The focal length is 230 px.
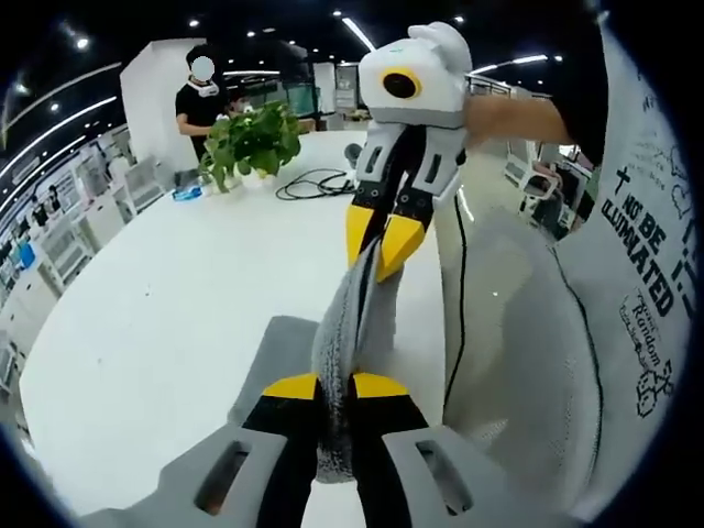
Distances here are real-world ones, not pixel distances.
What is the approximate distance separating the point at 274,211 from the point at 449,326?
20.39 inches

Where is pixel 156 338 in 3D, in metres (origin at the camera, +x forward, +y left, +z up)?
(0.308, 0.344, -0.128)

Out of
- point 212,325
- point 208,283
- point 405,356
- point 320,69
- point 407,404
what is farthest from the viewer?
point 320,69

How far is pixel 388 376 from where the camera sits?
0.914 feet

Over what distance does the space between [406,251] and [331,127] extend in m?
3.368

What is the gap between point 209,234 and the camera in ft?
1.801

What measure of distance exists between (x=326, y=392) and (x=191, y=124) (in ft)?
5.908

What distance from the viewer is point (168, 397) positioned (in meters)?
0.232

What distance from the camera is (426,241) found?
0.497 meters

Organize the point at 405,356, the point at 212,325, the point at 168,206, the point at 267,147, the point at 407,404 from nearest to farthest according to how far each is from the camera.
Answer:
the point at 407,404
the point at 405,356
the point at 212,325
the point at 267,147
the point at 168,206

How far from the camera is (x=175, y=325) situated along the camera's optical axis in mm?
334

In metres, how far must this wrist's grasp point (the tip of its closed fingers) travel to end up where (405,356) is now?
0.207

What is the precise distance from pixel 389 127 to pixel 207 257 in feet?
1.572

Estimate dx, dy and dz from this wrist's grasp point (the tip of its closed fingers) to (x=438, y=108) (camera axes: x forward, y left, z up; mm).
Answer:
(3, -68, 163)

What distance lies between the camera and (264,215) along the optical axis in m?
0.604

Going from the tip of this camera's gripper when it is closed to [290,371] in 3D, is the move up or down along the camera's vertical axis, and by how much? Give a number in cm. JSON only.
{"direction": "down", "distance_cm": 8.7}

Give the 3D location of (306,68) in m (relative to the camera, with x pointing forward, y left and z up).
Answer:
(1.427, 0.331, 1.698)

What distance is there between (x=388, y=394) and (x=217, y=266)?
47.1 centimetres

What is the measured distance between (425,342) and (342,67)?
22.410 ft

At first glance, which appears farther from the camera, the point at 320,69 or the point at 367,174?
the point at 320,69

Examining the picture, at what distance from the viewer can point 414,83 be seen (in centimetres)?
11.3

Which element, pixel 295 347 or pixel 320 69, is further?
pixel 320 69

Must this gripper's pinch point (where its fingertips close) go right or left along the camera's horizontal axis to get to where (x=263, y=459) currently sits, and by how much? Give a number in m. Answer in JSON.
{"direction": "left", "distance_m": 0.020}

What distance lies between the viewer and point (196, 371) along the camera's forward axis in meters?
0.272

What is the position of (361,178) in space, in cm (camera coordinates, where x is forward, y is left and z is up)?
(17.1, -1.2, 6.9)

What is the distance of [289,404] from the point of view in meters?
0.077

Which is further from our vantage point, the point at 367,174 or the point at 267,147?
the point at 267,147
